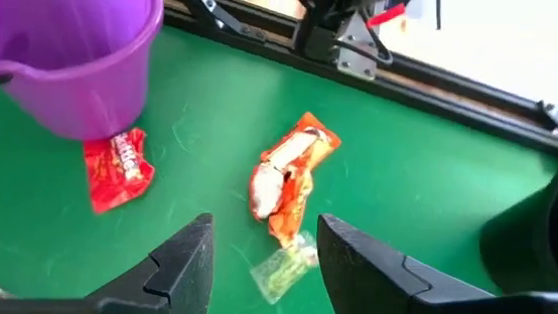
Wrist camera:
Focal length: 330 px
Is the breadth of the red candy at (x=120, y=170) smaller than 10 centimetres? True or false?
True.
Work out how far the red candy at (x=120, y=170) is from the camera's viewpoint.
323 millimetres.
